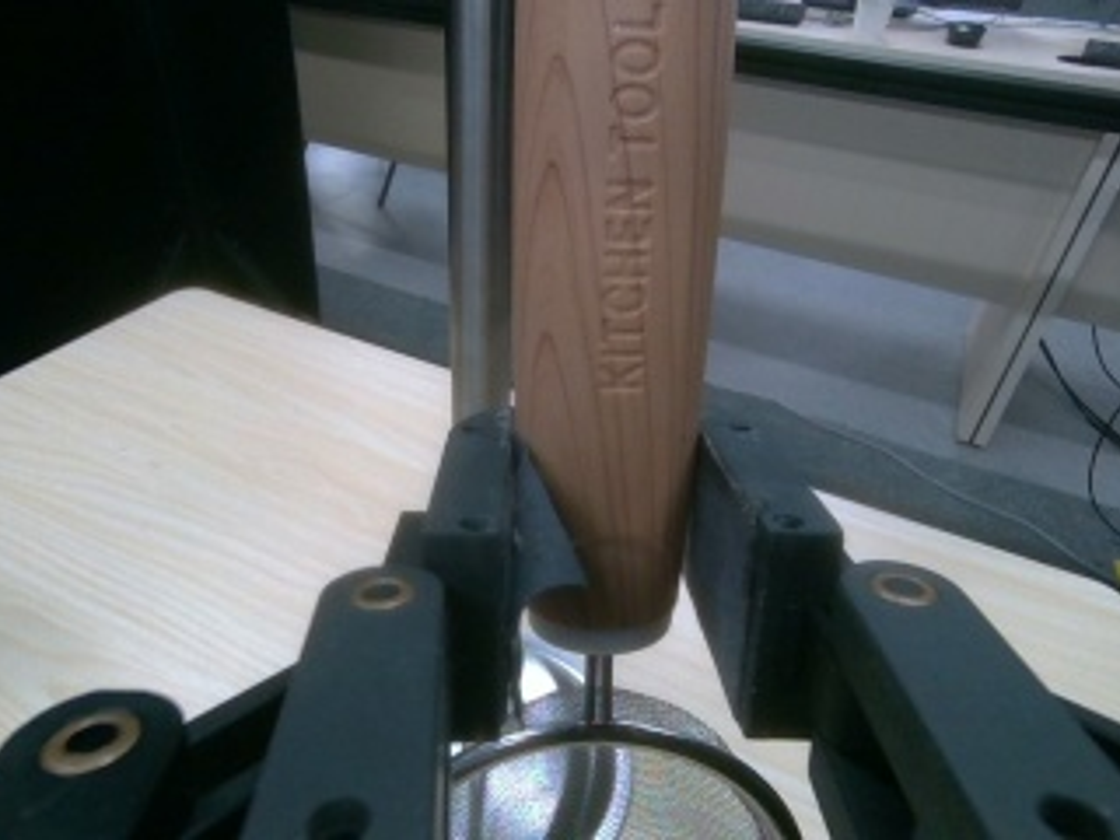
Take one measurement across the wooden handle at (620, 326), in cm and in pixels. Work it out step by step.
Real span: about 2.3 cm
Endpoints: (517, 324), (706, 328)
Span in pixels = sqrt((706 - 517)^2 + (328 - 324)^2) = 189 px
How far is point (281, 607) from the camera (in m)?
0.429
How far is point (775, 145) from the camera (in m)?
1.515
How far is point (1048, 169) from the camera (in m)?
1.350
